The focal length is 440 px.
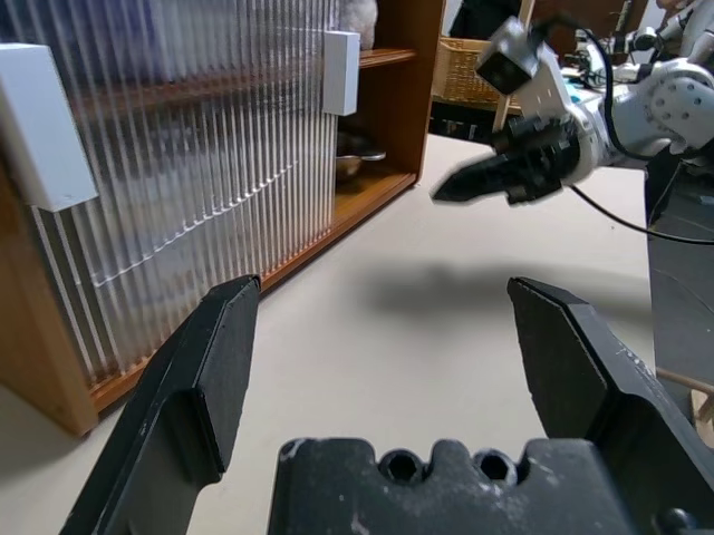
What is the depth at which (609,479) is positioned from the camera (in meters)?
0.058

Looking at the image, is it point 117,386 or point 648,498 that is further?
point 117,386

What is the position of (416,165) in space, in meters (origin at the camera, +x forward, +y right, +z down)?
(0.564, 0.076, -0.136)

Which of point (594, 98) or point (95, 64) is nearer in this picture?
point (95, 64)

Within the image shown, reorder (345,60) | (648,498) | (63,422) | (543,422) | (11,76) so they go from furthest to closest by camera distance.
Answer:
(345,60), (63,422), (11,76), (543,422), (648,498)

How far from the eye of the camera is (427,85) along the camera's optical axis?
512 mm

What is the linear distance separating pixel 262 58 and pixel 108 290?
173mm

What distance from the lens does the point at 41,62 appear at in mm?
156

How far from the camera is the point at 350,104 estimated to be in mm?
352

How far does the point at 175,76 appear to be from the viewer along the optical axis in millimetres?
232

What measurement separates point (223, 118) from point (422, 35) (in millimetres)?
321

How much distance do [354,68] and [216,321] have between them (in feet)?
1.020

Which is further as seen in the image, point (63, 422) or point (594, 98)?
point (594, 98)

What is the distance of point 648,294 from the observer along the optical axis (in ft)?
1.262

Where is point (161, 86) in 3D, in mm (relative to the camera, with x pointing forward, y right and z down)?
(226, -103, -97)

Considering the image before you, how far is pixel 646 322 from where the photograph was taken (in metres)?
0.347

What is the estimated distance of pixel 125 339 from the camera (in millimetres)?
251

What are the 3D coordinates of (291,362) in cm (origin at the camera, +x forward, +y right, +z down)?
(28.1, -4.2, 5.9)

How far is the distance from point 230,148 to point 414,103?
317mm

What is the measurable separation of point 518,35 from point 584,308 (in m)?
0.324

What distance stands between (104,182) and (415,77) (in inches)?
15.85

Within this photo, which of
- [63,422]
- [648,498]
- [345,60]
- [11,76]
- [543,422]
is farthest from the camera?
[345,60]

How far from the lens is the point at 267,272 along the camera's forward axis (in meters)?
0.349
